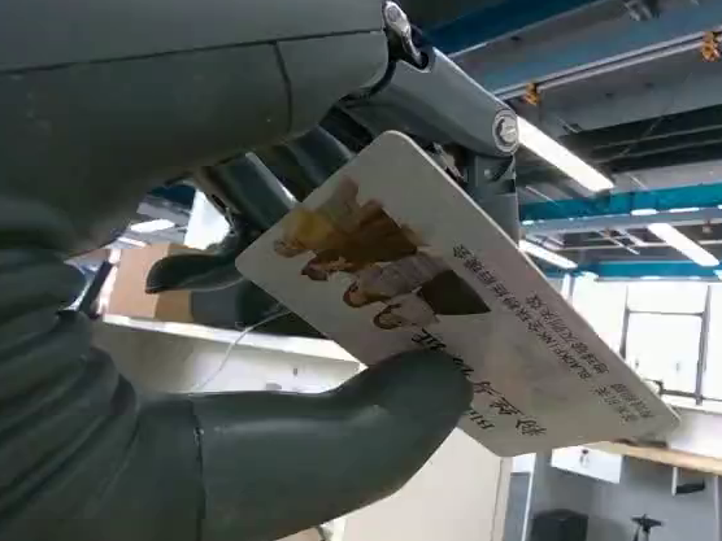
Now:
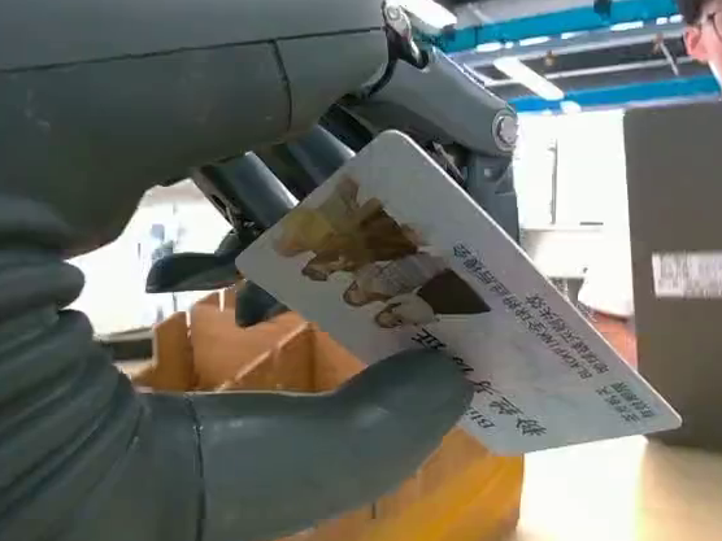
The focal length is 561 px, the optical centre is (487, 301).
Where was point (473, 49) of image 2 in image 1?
[627, 213]
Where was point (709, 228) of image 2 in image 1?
out of view
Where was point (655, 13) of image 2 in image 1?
out of view
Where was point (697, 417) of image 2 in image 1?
out of view
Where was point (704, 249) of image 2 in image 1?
out of view
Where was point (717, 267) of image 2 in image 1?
out of view
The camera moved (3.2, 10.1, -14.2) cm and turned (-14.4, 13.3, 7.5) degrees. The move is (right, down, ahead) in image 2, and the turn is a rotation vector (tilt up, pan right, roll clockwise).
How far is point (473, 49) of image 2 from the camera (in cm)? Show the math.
Match in image 1: (627, 213)
Lens distortion: small
With the camera's turn undone = (627, 213) rotated by (14.4, -13.3, -7.5) degrees = (476, 54)
Disparity in y = 54 - 49 = 5 px, too small to triangulate
Depth by eye ~ 375.1 cm
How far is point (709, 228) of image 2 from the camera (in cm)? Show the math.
Match in image 1: out of view, so can't triangulate
Depth by eye ~ 32.4 cm
